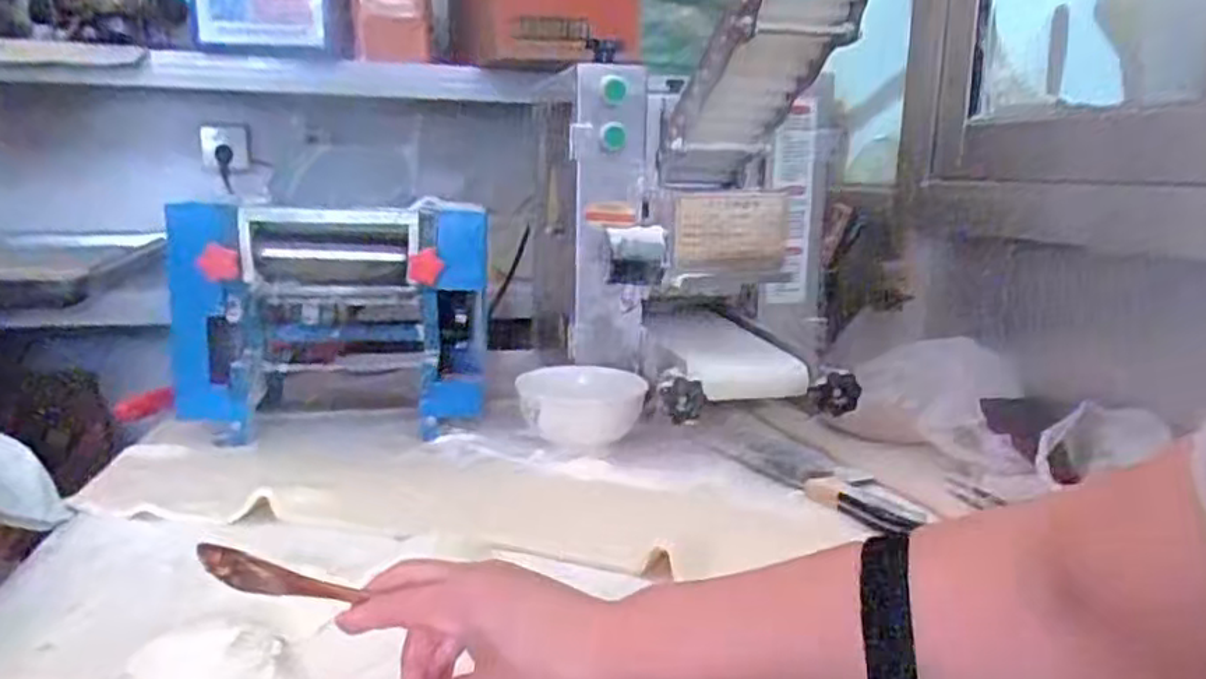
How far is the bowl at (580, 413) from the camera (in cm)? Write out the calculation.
Endpoints: (514, 388), (648, 388)
Actual size: about 14.8 cm
Apparent size = 648 - 514 = 134 px
Focal length: about 830 px
Distance from the camera = focal length * actual size / apparent size = 830 * 14.8 / 134 = 91.7 cm
